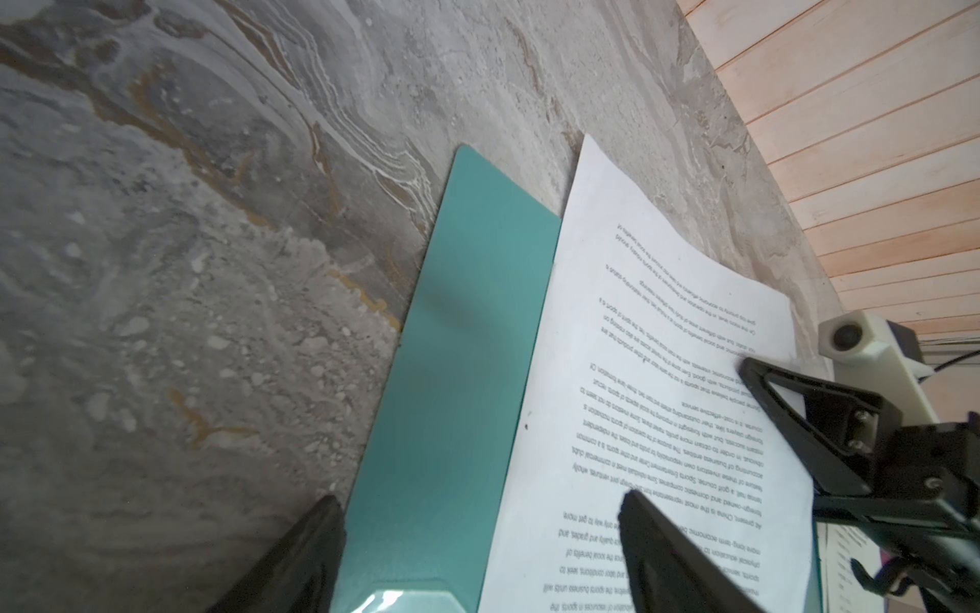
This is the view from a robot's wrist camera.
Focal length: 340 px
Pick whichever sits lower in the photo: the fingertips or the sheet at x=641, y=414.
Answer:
the fingertips
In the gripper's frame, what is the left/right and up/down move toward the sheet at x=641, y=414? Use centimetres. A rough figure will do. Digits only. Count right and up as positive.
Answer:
(9, -4)
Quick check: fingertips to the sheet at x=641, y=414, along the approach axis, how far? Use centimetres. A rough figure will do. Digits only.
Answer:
8
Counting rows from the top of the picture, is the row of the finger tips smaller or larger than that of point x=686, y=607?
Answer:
smaller
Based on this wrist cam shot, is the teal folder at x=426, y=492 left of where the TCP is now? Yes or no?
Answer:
yes
